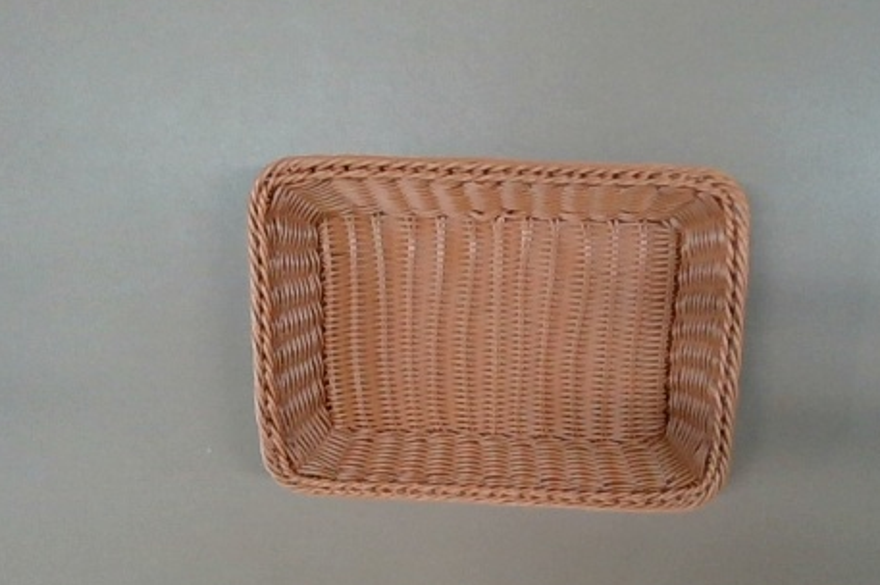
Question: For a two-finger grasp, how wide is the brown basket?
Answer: 9.6 inches

